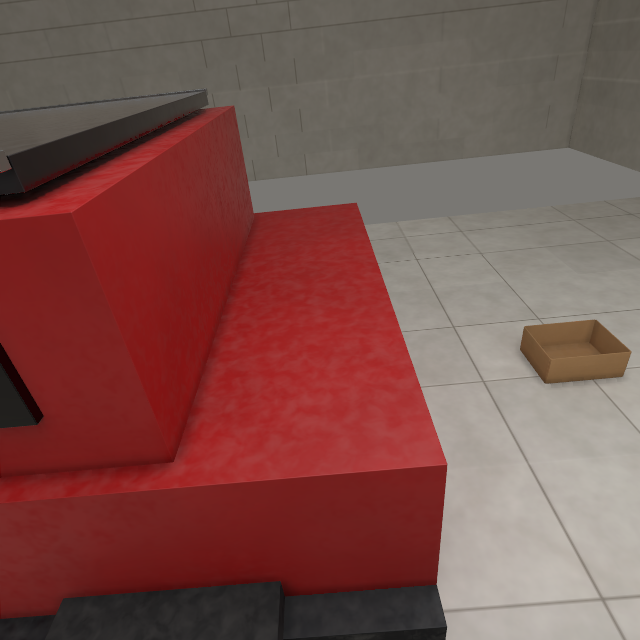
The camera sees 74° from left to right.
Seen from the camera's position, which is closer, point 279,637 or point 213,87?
point 279,637

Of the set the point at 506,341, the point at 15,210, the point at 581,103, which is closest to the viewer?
the point at 15,210

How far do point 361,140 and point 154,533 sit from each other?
7.17 meters

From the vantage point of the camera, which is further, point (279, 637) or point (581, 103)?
point (581, 103)

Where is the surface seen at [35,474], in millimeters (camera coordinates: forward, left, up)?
(977, 651, -354)

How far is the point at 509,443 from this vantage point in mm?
2132

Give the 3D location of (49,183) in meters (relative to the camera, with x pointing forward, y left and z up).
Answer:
(0.878, 0.556, 0.281)

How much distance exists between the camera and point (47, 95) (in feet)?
21.93

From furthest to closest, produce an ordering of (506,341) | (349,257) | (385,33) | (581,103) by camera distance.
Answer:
(581,103) → (385,33) → (506,341) → (349,257)

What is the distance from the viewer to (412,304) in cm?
337.0

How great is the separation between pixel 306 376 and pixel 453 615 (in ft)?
3.55

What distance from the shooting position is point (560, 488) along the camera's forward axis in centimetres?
189.7

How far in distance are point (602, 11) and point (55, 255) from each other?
8308 mm

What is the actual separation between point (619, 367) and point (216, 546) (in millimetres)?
2402

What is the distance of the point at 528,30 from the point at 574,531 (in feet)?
23.96

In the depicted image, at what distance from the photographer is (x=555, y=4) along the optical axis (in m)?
6.25

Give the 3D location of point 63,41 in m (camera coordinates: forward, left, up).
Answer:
(6.323, 3.799, 4.124)

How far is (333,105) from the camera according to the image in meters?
6.86

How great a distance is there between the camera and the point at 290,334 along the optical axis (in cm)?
137.2

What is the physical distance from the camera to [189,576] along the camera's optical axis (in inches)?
42.90

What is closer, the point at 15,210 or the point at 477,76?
the point at 15,210

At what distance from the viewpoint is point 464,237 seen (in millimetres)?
4414

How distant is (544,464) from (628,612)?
0.63 meters
